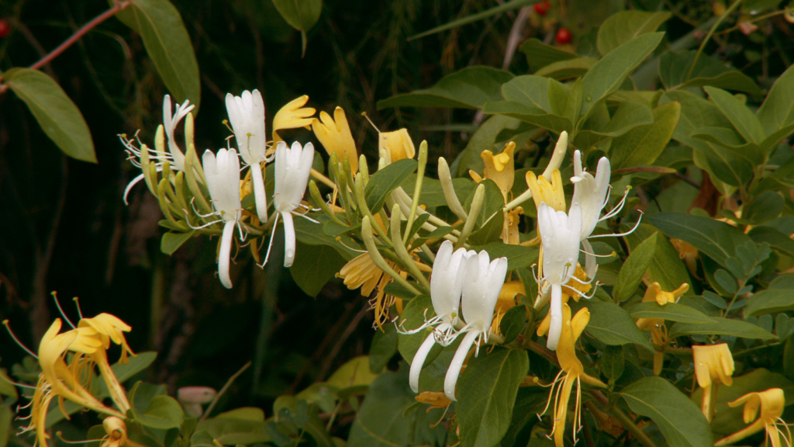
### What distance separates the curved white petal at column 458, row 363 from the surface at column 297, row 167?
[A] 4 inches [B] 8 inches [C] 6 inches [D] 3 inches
D

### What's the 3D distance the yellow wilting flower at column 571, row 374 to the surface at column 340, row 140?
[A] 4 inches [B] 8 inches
A

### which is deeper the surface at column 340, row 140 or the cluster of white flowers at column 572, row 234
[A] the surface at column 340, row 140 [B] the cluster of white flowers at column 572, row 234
A

